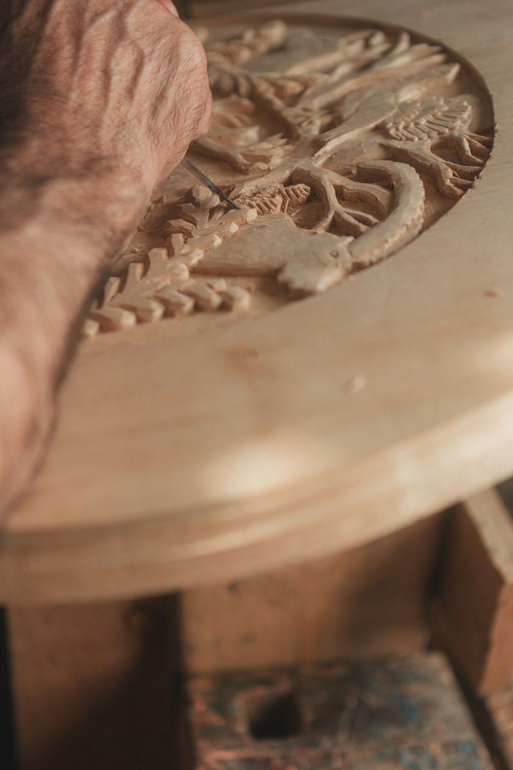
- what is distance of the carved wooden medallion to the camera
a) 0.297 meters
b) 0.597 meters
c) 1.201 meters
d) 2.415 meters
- b)
